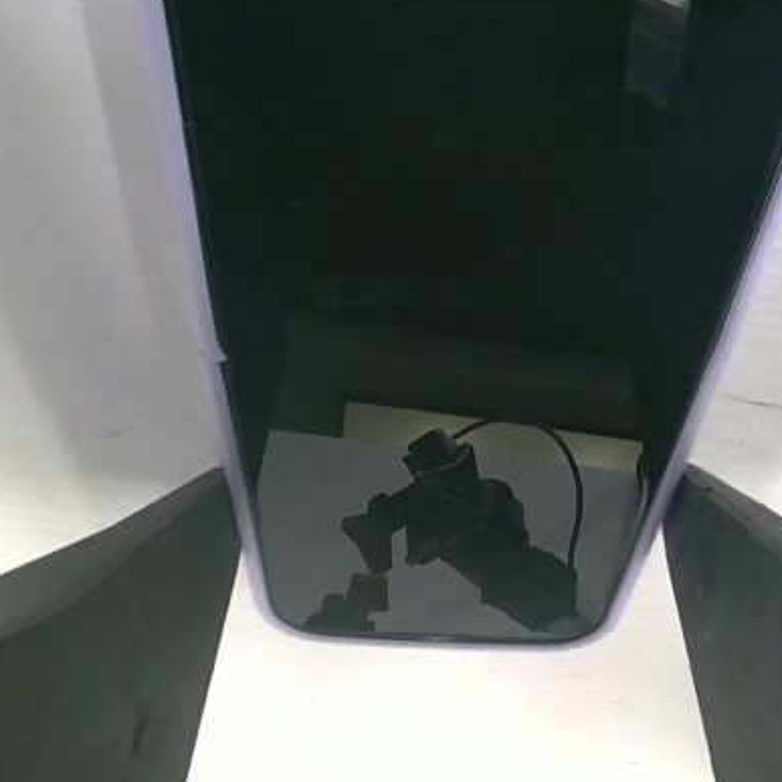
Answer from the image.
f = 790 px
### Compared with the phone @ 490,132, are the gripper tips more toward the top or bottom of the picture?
bottom

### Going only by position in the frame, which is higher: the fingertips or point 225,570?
the fingertips

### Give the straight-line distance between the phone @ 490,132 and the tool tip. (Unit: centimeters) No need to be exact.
7

